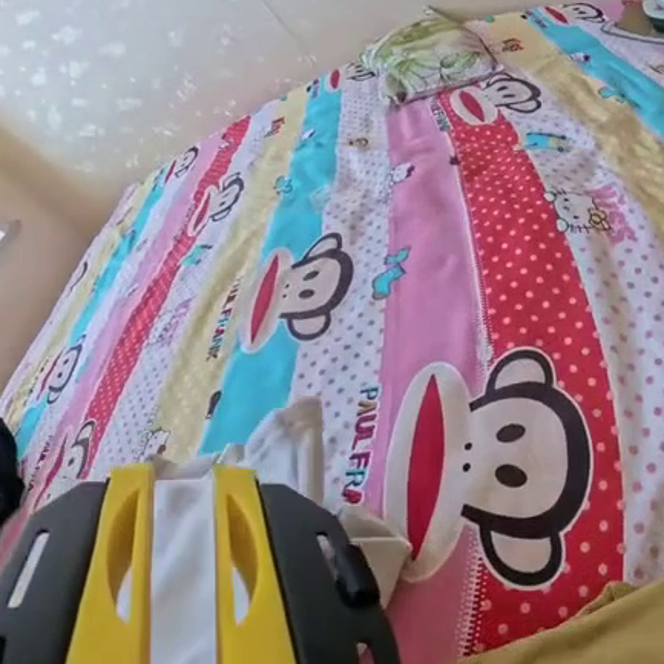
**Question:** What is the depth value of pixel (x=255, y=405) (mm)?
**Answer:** That's 490 mm.

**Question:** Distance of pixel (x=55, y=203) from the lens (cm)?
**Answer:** Approximately 165.5 cm.

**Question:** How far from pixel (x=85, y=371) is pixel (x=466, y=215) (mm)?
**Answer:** Roughly 726 mm.

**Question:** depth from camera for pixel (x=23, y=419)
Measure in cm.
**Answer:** Somewhere near 80.7 cm.

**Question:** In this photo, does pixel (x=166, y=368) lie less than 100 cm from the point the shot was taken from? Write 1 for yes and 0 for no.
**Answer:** 1

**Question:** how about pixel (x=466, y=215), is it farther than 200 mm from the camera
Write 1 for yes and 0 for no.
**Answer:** 1

